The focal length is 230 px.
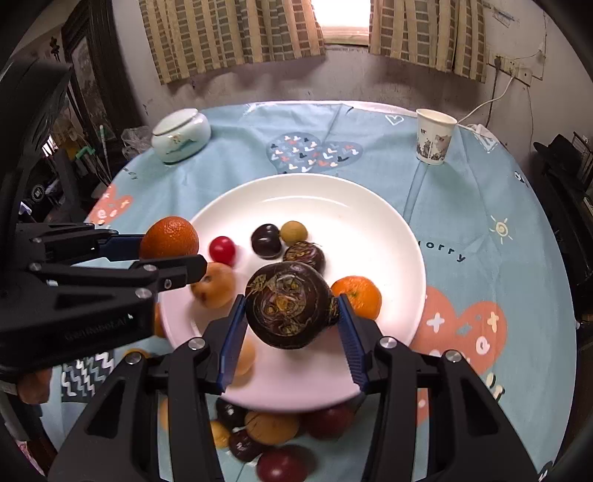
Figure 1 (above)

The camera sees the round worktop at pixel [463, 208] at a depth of 24.8 cm.
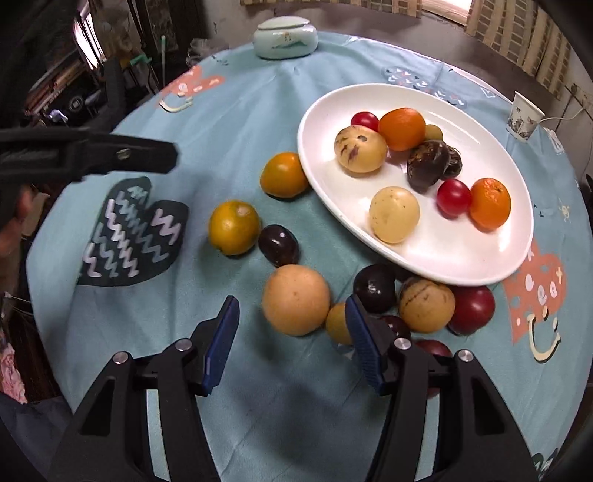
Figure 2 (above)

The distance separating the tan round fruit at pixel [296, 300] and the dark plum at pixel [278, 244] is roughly 4.0 cm.
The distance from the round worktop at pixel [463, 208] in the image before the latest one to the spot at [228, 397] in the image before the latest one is 34.5 cm.
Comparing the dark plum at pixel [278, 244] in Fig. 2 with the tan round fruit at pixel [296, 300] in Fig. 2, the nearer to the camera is the tan round fruit.
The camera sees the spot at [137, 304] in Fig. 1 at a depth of 6.4 cm.
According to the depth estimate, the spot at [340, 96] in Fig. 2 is 21.4 cm from the camera.
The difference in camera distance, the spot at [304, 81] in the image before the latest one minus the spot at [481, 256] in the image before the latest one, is 63.8 cm.
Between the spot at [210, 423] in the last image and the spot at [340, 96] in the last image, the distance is 32.7 cm.
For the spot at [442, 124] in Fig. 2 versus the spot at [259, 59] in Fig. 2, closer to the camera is the spot at [442, 124] in Fig. 2.
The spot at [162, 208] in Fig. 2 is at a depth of 19.8 cm.
